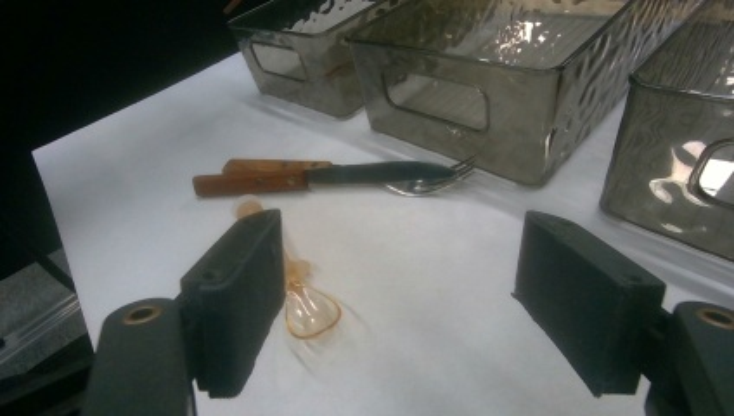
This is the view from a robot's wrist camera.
### Which of these two is further from the camera: the point at [676, 276], the point at [499, 210]? Reply in plain English.
Between the point at [676, 276] and the point at [499, 210], the object deeper in the scene is the point at [499, 210].

### Tell me the distance from the viewpoint to the amber plastic spoon @ [314, 316]. Reply in plain English.
The amber plastic spoon @ [314, 316] sits 19.9 cm from the camera.

### Tell me the distance from the viewpoint to the point at [691, 94]. Reply in plain English.
Relative to the camera, the point at [691, 94] sits at a depth of 14.0 cm.

### How much distance lies between the amber plastic spoon @ [314, 316] and the point at [676, 276], point to point? Reply in plain English.
A string stretched from the amber plastic spoon @ [314, 316] to the point at [676, 276] would measure 17.3 cm.

### Can you tell if the point at [435, 311] is closer to the camera than the point at [172, 141]?
yes

### For this image, determine the depth of the point at [487, 255]. Reply in plain English.
Measured from the camera, the point at [487, 255] is 20.2 cm away.

### What distance separates the point at [658, 182] from the camera? Reply in plain English.
The distance between the lens and the point at [658, 182] is 17.0 cm.

